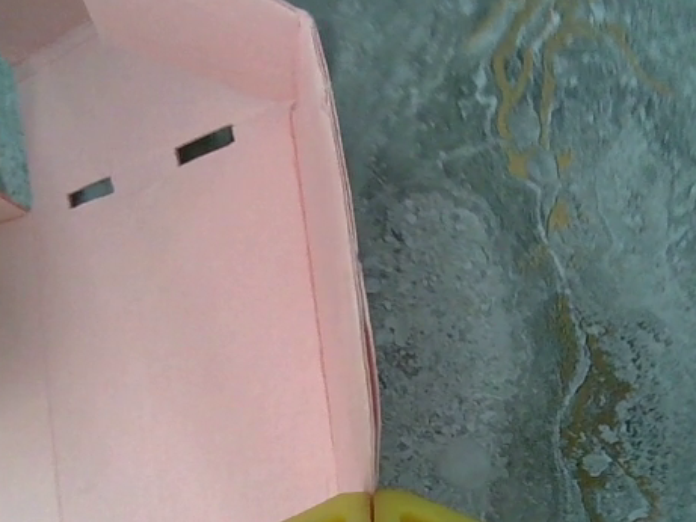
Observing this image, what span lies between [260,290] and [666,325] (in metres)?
0.095

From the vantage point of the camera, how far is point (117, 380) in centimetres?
16.4

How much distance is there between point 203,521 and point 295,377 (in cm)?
4.5

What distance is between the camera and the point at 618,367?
4.92 inches

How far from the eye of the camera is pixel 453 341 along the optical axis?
0.453 feet

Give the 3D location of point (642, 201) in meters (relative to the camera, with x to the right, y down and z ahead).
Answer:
(0.064, -0.013, 0.127)

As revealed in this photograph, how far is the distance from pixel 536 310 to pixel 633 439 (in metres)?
0.034

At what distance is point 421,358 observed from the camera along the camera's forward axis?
140 mm

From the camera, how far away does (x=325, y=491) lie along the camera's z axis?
0.138 meters

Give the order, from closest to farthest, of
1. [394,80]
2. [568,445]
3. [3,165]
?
[568,445] → [394,80] → [3,165]

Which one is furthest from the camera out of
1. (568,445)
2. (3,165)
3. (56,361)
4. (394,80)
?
(3,165)

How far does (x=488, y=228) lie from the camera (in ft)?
0.453

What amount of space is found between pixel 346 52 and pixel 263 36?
2.3 centimetres

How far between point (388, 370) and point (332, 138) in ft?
0.186

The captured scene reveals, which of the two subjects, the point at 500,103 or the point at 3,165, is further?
the point at 3,165

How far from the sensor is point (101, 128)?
6.95 inches

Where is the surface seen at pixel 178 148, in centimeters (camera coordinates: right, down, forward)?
(-4.7, -3.1, 16.6)

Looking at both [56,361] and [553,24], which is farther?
[56,361]

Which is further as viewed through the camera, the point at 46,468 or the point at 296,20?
the point at 46,468

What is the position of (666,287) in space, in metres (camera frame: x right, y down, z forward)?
(0.068, 0.006, 0.124)

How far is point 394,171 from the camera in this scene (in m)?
0.148

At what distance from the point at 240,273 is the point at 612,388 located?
0.307 ft

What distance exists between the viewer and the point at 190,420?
0.505 ft
